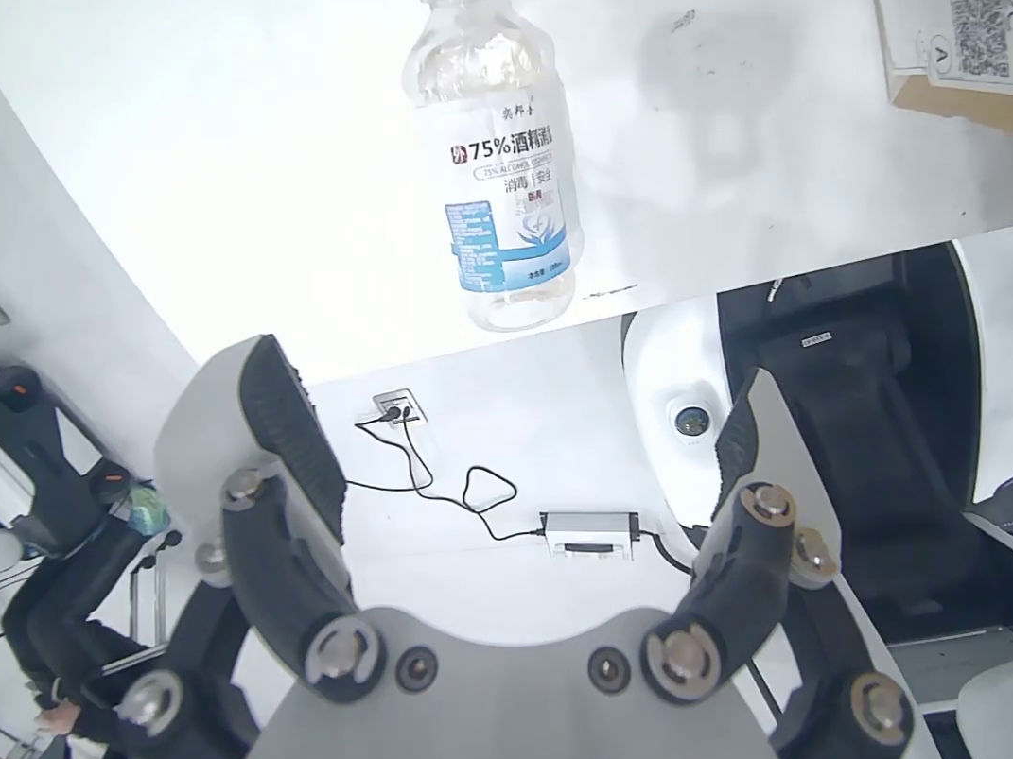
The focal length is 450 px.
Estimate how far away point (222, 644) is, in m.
0.075
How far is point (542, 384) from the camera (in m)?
1.085
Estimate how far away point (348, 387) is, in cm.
118.7
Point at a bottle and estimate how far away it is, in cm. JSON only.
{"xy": [481, 85], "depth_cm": 19.2}
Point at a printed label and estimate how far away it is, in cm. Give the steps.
Position in the image: (490, 147)
Edge pixels: (479, 97), (525, 287)
Apparent span = sqrt((525 - 479)^2 + (287 - 97)^2) = 195 px
Actual span ≈ 8.9 cm
Distance = focal length * actual span / apparent span = 450 * 8.9 / 195 = 20.5 cm
